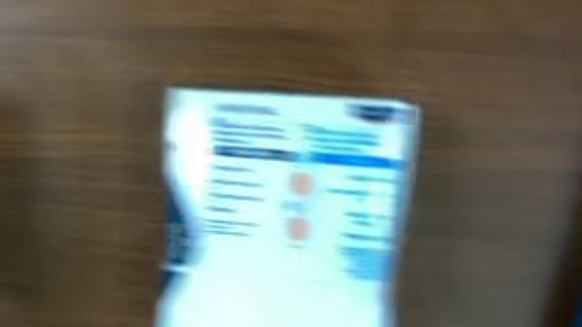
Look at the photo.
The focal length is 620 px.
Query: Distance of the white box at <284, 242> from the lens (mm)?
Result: Approx. 212 mm
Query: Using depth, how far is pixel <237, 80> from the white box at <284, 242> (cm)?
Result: Approx. 7.3 cm
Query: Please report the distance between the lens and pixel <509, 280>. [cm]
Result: Approx. 25.6 cm
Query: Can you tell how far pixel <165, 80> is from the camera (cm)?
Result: Approx. 24.8 cm
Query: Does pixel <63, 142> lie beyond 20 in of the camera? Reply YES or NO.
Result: NO
